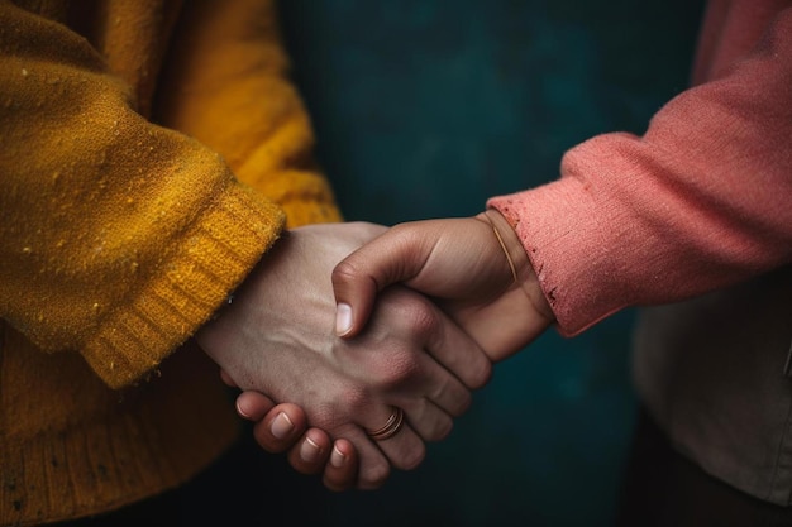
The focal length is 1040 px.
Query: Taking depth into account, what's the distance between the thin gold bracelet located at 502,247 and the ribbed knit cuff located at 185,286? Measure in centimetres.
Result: Approximately 13 cm
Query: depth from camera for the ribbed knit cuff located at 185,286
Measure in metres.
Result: Approximately 0.39 m
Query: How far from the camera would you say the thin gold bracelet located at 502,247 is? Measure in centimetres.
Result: Approximately 42 cm
